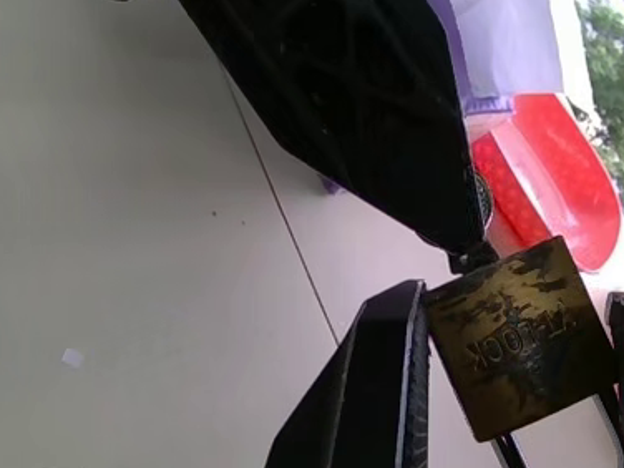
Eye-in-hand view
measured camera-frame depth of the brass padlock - 3.9 inches
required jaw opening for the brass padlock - 0.9 inches
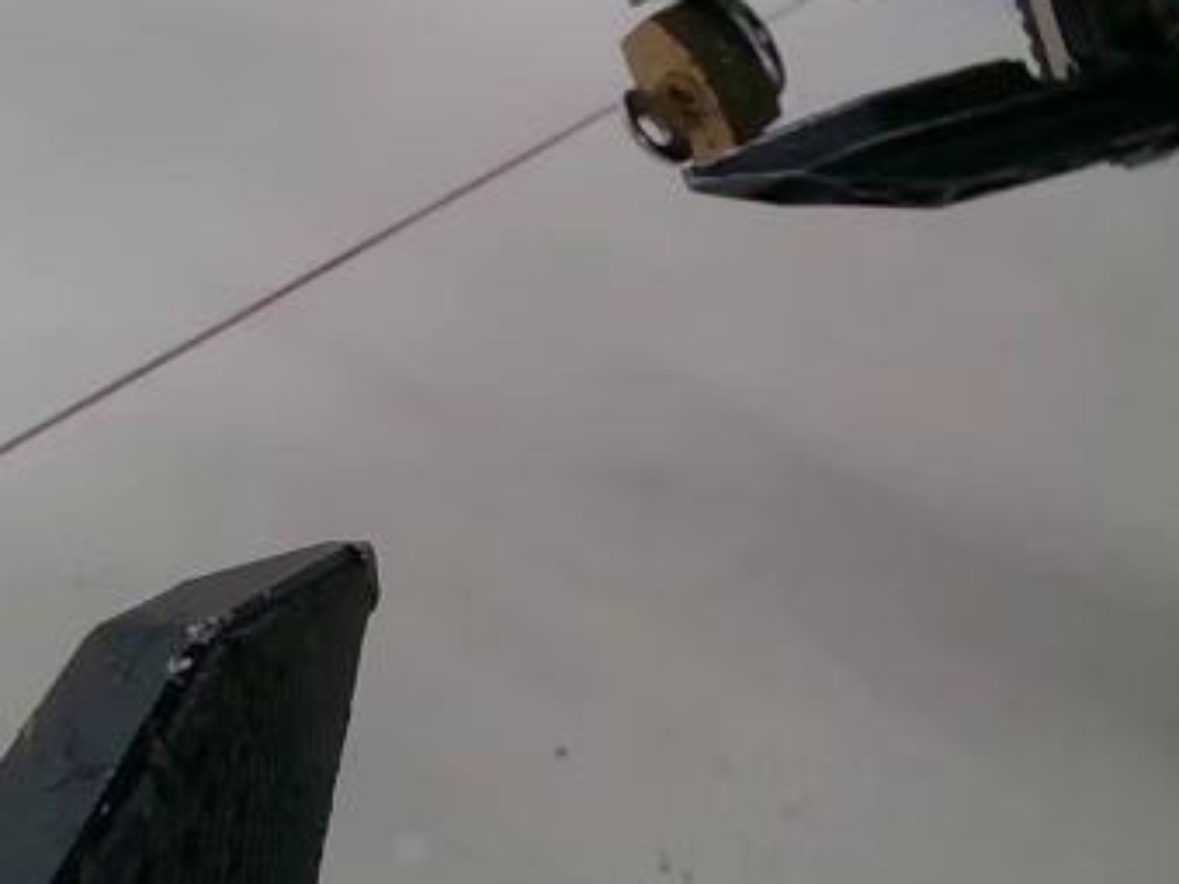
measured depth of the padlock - 8.5 inches
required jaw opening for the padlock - 1.0 inches
